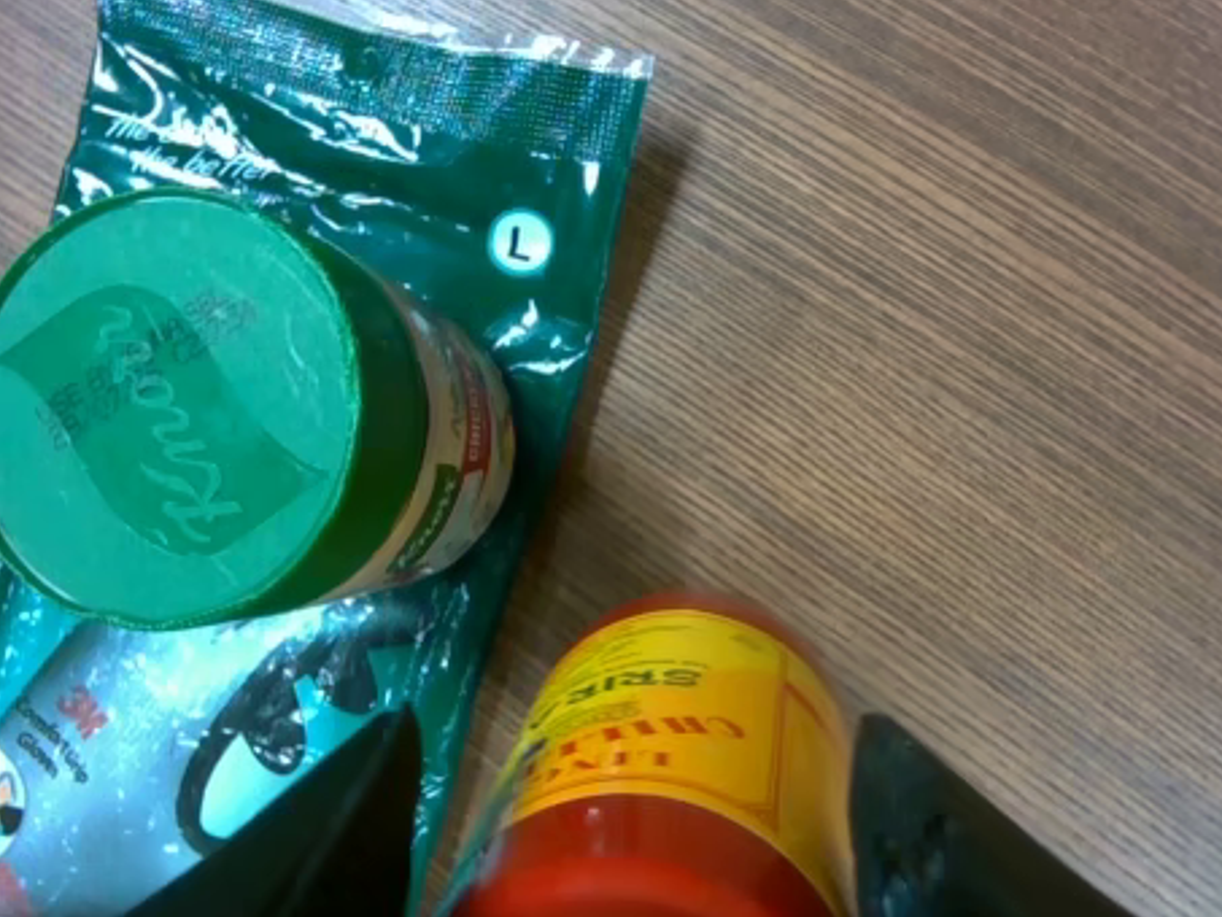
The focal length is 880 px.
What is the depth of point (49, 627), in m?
0.21
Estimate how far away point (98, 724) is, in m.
0.21
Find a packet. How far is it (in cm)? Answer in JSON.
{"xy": [430, 144], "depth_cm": 20.4}
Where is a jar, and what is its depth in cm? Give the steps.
Location: (238, 446)
Edge pixels: (196, 191), (264, 614)
Apparent size = sqrt((264 - 196)^2 + (614 - 191)^2) = 428 px
Actual size: about 6.3 cm
Depth = focal length * actual size / apparent size = 880 * 6.3 / 428 = 13.0 cm
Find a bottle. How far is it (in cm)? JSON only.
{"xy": [602, 818], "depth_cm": 9.1}
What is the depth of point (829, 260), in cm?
20.8
